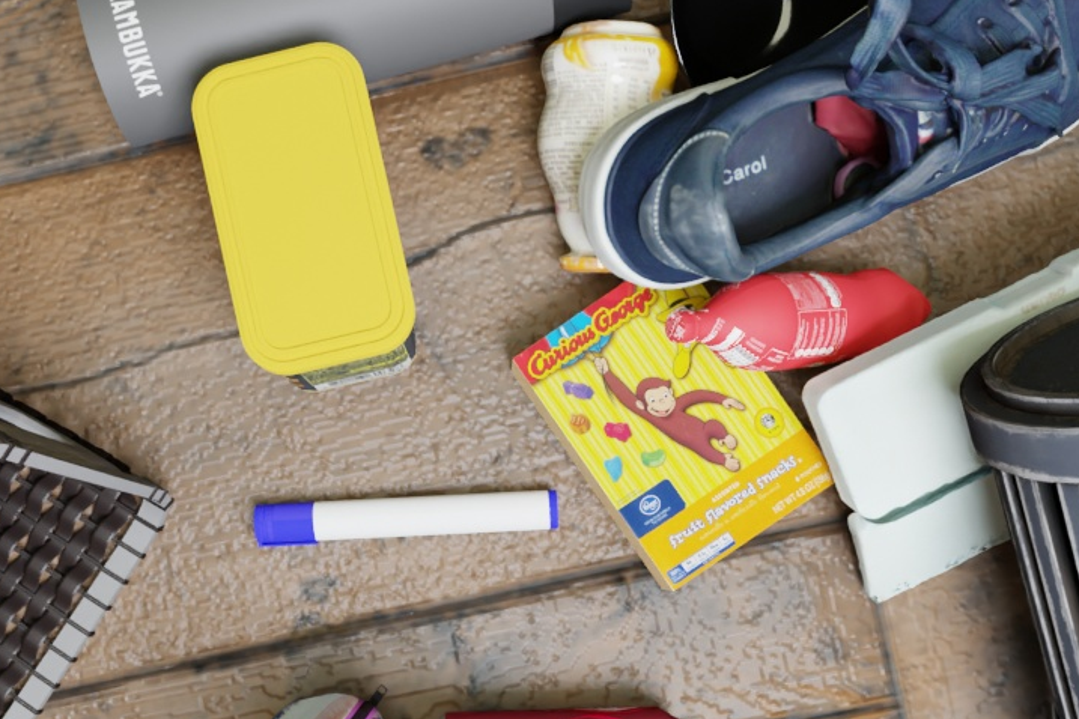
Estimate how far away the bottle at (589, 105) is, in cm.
62.9
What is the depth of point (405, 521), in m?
0.640
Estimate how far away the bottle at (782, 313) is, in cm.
59.9
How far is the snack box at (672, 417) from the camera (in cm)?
63.3
